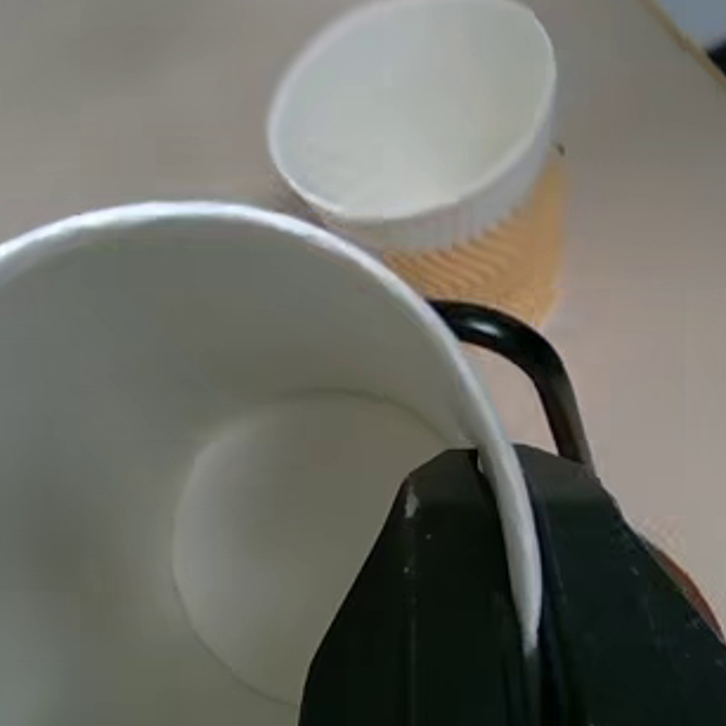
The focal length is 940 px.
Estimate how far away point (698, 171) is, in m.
0.288
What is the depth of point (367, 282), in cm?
7.3
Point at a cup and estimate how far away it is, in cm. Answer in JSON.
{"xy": [412, 119], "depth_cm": 24.5}
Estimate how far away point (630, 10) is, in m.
0.325
